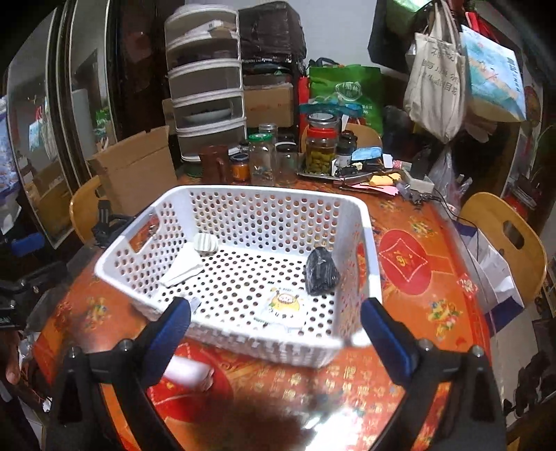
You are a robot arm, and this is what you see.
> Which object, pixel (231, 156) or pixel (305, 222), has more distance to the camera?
pixel (231, 156)
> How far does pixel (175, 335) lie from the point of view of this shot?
around 8.9 cm
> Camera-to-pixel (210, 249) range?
around 36.3 cm
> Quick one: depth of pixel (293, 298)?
around 28.1 cm
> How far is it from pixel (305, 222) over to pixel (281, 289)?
around 10.5 cm
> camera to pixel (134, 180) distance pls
around 46.2 cm
